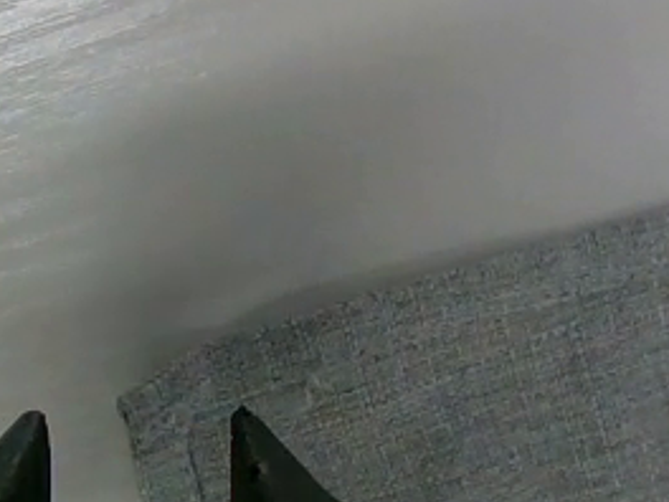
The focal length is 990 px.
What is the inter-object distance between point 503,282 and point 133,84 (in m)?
0.070

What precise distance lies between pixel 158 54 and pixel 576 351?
0.087 meters

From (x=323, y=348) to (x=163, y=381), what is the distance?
27 mm

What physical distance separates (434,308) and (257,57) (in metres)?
0.051

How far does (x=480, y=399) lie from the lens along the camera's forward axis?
17.8 centimetres

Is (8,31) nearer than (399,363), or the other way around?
(8,31)

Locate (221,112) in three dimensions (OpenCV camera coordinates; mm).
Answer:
(-18, -22, 160)

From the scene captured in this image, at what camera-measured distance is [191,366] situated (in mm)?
166

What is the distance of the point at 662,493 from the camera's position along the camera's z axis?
7.35 inches

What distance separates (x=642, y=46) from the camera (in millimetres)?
172

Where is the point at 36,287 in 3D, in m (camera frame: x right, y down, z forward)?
(-0.049, 0.006, 0.159)

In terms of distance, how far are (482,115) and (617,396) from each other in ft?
0.179

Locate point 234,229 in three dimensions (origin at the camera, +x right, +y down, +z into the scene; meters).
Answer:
(-0.017, -0.004, 0.164)

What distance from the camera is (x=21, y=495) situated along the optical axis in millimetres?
115

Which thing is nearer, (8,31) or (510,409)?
(8,31)

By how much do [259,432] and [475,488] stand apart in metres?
0.066

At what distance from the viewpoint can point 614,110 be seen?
17.3 cm

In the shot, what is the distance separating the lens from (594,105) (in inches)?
6.76

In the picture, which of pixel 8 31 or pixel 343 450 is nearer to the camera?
pixel 8 31

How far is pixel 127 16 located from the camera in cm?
15.4

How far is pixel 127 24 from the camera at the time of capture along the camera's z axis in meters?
0.154
